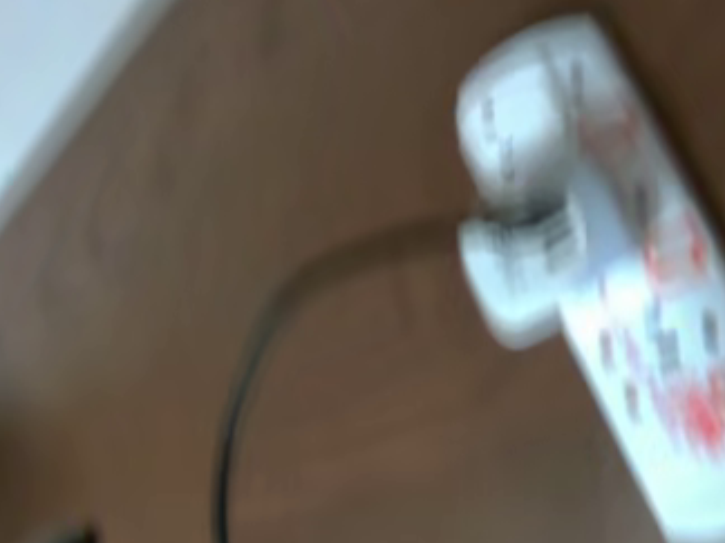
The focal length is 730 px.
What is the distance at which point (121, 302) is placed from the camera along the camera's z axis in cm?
55.6

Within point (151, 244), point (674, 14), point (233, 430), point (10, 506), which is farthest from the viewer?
point (10, 506)

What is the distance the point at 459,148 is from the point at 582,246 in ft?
0.376

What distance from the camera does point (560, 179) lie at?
0.818 feet

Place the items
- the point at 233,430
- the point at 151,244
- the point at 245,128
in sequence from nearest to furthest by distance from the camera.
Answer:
the point at 245,128 → the point at 233,430 → the point at 151,244

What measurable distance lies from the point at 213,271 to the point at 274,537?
0.174 meters

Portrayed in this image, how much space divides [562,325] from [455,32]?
0.476 ft

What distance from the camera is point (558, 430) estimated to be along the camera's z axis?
12.58 inches

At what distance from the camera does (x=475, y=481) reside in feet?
1.155

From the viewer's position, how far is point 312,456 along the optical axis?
1.414ft

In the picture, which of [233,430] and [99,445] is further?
[99,445]

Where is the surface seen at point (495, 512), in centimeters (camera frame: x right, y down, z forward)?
(6.6, 11.8, 34.6)

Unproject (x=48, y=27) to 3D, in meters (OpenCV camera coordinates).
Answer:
(-0.204, -0.160, 0.504)

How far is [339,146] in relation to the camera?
396 mm

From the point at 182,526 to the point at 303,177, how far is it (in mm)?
280

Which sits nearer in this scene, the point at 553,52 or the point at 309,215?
the point at 553,52

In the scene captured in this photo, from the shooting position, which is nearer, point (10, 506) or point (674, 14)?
point (674, 14)

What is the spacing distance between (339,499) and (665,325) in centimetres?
23.3

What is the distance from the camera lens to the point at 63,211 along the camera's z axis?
0.602 metres

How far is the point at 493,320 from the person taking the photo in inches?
13.32

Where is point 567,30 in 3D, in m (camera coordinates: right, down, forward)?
(0.080, -0.094, 0.278)

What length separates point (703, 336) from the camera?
249 millimetres

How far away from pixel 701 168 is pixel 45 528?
0.643 m
